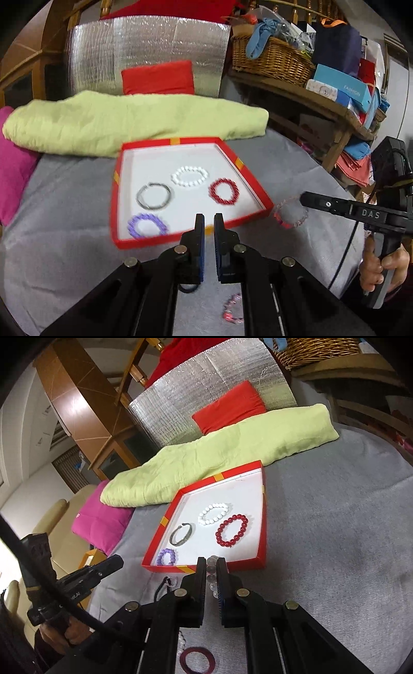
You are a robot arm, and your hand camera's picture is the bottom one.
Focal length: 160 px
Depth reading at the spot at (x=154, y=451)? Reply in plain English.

The photo places the spot at (x=154, y=451) at a depth of 106.6 centimetres.

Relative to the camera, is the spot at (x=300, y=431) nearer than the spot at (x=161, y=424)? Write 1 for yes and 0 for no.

1

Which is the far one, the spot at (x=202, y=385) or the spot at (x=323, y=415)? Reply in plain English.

Checking the spot at (x=202, y=385) against the spot at (x=323, y=415), the farther from the camera turns out to be the spot at (x=202, y=385).

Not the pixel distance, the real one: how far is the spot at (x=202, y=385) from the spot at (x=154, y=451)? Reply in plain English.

The spot at (x=154, y=451) lies at a distance from the spot at (x=202, y=385) of about 59.8 centimetres.

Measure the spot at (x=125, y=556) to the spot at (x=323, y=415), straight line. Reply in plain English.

The distance separating the spot at (x=125, y=556) and the spot at (x=323, y=415) is roughly 70.8 centimetres.

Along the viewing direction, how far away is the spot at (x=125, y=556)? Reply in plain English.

The spot at (x=125, y=556) has a depth from the camera of 45.3 centimetres.

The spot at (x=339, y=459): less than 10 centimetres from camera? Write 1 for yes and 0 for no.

0

